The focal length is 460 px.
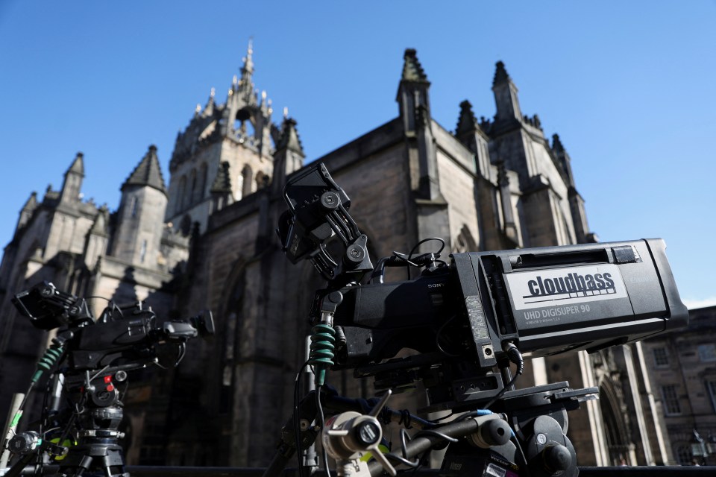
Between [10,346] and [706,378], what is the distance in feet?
130

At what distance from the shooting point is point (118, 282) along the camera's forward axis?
62.7ft

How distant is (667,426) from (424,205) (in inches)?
1192

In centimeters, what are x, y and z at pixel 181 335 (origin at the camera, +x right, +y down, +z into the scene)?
(-166, 91, 430)

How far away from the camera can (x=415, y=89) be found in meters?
12.7

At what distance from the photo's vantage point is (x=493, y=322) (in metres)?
1.87

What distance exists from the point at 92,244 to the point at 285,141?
10059 millimetres

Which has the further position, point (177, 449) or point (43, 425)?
point (177, 449)

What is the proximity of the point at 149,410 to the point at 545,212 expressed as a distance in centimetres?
1441

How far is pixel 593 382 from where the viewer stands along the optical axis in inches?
536

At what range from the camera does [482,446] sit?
1.64 metres

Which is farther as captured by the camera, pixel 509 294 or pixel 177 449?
pixel 177 449

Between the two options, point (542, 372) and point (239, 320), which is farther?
point (239, 320)

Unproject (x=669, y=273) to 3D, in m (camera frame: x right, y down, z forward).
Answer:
(1.40, 0.16, 2.06)

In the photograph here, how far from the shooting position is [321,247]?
2.09 metres

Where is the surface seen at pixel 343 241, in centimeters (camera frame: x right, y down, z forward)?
(-7, 1, 206)

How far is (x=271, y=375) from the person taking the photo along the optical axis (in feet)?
42.7

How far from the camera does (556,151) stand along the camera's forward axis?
80.3 feet

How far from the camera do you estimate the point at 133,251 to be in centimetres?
2355

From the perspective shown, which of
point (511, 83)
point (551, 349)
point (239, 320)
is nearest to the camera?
point (551, 349)

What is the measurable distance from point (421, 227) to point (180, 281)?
1370 cm

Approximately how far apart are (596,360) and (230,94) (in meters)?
42.7

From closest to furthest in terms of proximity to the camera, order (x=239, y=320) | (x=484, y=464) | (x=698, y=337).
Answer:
(x=484, y=464)
(x=239, y=320)
(x=698, y=337)
